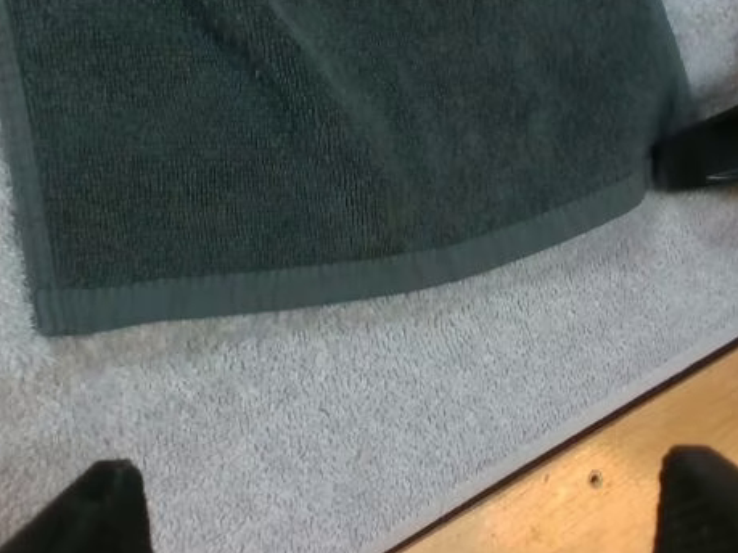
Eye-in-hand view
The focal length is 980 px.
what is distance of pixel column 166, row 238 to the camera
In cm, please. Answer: 32 centimetres
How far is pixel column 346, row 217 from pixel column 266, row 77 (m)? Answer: 0.06 metres
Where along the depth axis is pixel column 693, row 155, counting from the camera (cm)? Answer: 40 centimetres
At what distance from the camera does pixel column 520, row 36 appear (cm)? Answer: 39 centimetres
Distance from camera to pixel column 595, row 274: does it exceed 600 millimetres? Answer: nope
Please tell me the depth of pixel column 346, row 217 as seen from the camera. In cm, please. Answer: 35 centimetres
